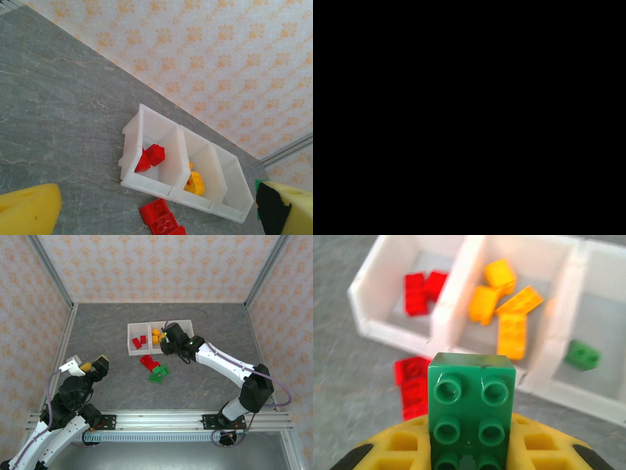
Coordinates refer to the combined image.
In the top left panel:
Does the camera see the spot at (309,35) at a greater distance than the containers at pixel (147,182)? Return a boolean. true
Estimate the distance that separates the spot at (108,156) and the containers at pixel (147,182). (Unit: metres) approx. 0.099 m
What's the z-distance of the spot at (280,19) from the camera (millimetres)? approx. 590 mm
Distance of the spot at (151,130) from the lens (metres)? approx. 0.509 m
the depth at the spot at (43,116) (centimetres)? approx. 37.2 cm
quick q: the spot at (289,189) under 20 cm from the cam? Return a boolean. true
